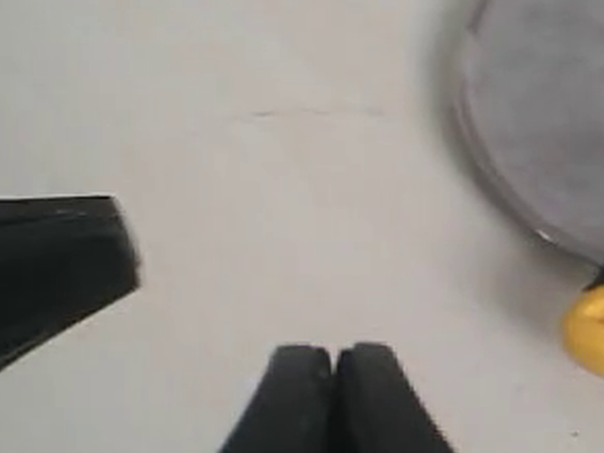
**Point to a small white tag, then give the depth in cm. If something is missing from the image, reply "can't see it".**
can't see it

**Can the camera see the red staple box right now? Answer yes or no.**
No.

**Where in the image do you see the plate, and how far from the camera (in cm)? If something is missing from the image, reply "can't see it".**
(582, 96), 47cm

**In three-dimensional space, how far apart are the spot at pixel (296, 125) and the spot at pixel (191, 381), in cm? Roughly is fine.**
14cm.

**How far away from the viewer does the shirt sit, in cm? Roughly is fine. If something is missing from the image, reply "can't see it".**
can't see it

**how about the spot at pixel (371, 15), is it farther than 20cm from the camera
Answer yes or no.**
Yes.

